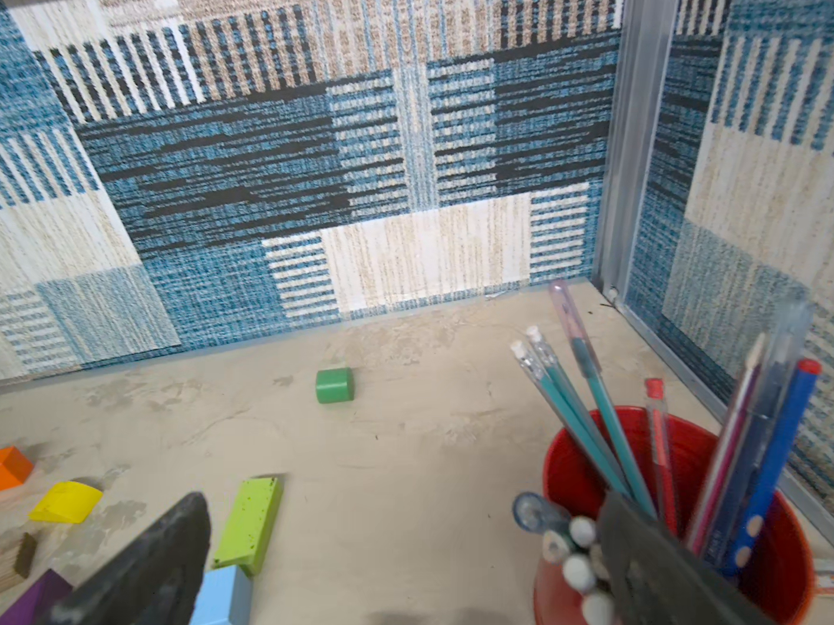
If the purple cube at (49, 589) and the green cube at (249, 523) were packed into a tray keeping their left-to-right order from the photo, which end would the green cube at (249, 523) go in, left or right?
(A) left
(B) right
B
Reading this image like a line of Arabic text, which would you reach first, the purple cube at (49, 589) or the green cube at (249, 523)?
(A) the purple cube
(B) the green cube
B
